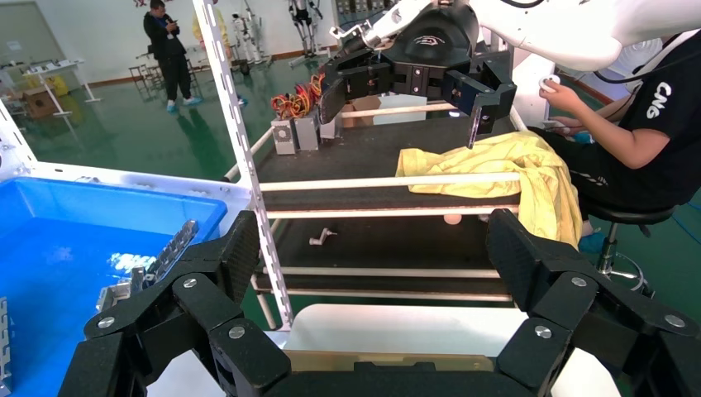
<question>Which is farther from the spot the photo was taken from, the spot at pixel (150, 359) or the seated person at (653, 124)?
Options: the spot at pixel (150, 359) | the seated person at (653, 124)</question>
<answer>the seated person at (653, 124)</answer>
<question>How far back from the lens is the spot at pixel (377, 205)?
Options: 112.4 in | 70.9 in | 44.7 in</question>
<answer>44.7 in</answer>
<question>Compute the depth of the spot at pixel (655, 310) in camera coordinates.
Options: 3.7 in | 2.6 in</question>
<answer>3.7 in</answer>
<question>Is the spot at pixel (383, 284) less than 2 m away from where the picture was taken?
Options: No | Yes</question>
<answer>Yes</answer>
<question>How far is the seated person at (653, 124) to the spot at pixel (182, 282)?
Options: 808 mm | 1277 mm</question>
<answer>1277 mm</answer>
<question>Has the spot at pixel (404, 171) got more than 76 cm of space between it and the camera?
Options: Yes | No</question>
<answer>Yes</answer>
